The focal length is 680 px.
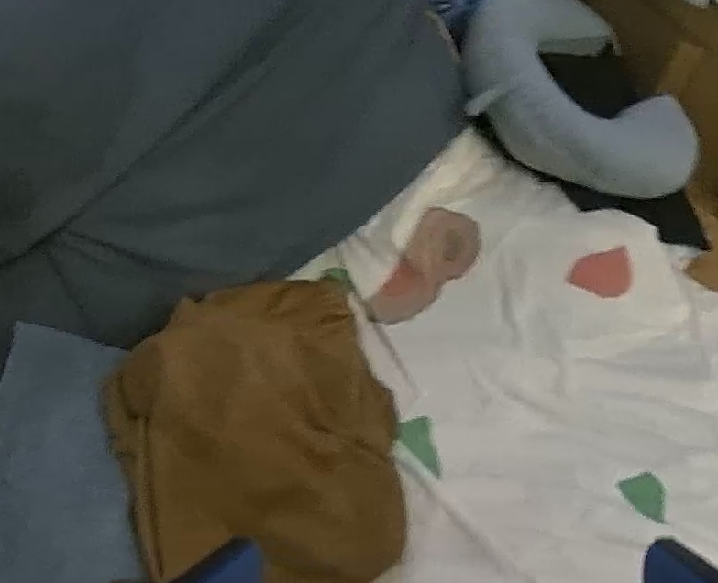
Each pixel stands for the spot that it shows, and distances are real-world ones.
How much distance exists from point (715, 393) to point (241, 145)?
1.687 ft

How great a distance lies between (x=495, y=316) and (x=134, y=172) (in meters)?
0.368

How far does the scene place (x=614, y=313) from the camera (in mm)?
652

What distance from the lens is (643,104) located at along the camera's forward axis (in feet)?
2.415

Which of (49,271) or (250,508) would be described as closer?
(250,508)

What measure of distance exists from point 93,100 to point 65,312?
181mm

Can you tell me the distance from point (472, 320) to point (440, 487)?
18.4 cm

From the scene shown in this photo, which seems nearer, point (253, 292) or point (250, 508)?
point (250, 508)

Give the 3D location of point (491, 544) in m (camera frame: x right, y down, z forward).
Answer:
(0.105, 0.204, 0.516)

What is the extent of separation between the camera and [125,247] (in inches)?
22.89

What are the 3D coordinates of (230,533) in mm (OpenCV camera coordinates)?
(-93, 166, 449)

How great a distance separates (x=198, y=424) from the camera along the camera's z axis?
459 millimetres

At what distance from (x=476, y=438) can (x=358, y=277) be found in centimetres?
22.2

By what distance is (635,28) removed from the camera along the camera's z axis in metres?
0.759

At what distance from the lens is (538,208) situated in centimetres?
71.0

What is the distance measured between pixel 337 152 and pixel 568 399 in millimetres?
328

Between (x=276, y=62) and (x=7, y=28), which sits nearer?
(x=7, y=28)

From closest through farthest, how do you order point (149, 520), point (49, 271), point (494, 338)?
point (149, 520) < point (49, 271) < point (494, 338)

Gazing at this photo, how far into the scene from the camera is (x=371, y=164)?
0.690m

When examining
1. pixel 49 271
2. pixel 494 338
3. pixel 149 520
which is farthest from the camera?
pixel 494 338

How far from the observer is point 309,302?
666 millimetres

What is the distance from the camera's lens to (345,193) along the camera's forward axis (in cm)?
69.4

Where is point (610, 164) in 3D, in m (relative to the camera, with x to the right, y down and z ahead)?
(0.262, -0.141, 0.684)
